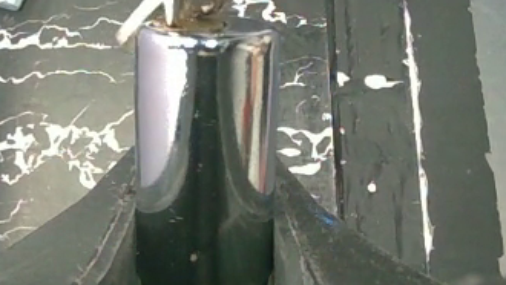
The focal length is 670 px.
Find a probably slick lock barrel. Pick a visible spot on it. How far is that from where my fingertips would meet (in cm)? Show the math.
Where the fingertips would meet: at (202, 162), depth ~ 14.9 cm
Probably slick lock barrel: at (204, 62), depth ~ 9.1 cm
Ahead = object depth - fingertip depth = 9.1 - 14.9 = -5.8 cm
Right of the fingertips ~ 0.1 cm
Down from the fingertips ~ -2.1 cm
Distance = sqrt(ahead**2 + right**2 + down**2) = sqrt((-5.8)**2 + 0.1**2 + (-2.1)**2) = 6.2 cm
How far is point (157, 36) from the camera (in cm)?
9.4
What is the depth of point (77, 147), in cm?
58.1
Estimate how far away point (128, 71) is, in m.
0.600
